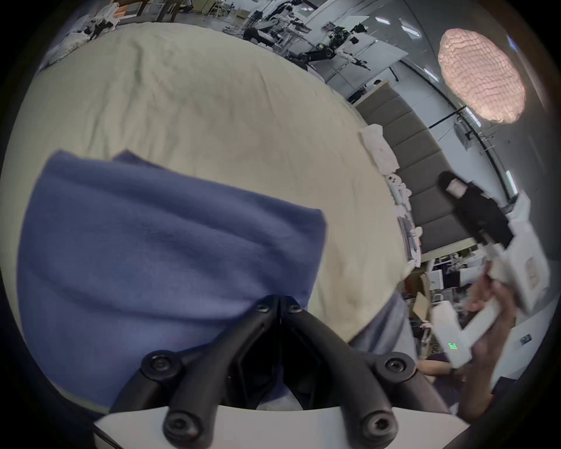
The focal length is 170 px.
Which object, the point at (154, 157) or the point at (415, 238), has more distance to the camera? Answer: point at (415, 238)
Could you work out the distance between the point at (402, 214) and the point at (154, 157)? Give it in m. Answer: 0.755
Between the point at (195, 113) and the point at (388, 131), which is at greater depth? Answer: point at (388, 131)
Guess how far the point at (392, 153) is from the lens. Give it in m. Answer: 0.628
